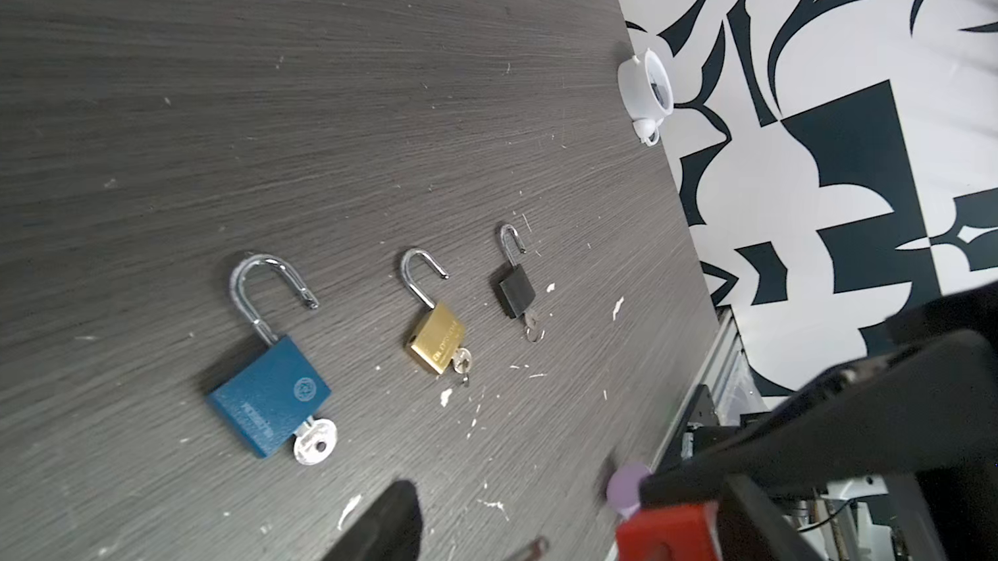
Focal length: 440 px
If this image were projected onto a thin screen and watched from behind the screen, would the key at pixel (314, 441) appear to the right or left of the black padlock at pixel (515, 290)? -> right
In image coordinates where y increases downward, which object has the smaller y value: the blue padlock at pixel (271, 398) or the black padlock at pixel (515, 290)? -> the black padlock
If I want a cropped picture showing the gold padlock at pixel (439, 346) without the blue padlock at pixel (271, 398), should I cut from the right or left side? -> left
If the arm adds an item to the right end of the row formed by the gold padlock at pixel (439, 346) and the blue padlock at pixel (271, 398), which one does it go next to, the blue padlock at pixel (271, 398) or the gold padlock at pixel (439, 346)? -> the gold padlock
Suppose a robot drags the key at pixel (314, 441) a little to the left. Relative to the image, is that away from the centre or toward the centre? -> away from the centre
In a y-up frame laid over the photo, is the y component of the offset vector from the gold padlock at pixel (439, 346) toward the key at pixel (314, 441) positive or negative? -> negative
